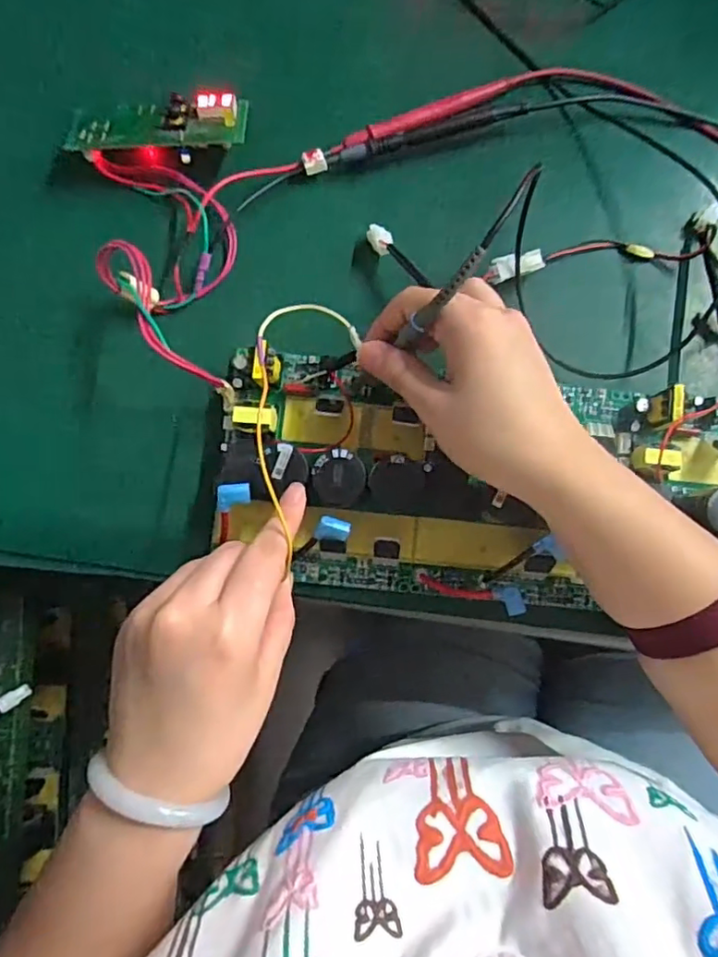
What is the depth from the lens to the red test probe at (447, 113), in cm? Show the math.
Opposite edges: (330, 149), (543, 72)
Physical size parallel to the image plane ≈ 15.1 cm
Size in the image = √((543 − 330)² + (149 − 72)²) = 226 px
Focal length ≈ 580 px
Depth = focal length × physical size ÷ size in the image = 580 × 15.1 ÷ 226 = 38.8 cm
